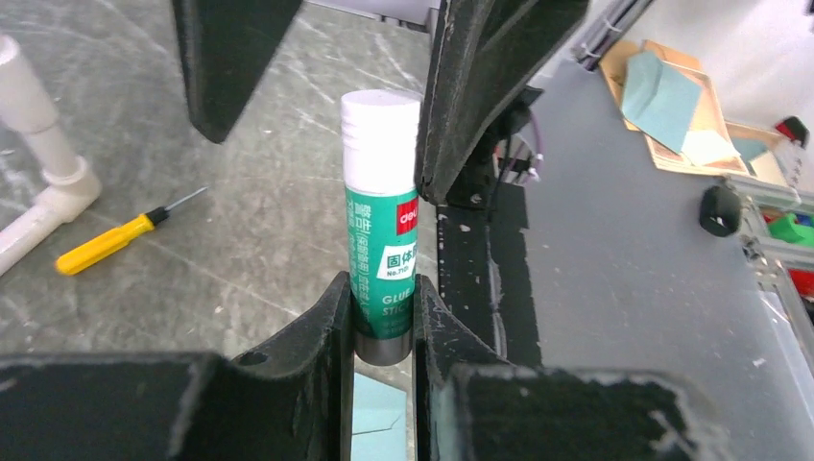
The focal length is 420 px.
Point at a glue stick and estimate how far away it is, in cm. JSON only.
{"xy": [380, 110], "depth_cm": 9.0}
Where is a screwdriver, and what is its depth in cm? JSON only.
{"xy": [85, 254], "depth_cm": 37.1}
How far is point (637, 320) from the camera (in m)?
0.522
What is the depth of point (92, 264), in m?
0.380
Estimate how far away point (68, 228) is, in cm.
39.1
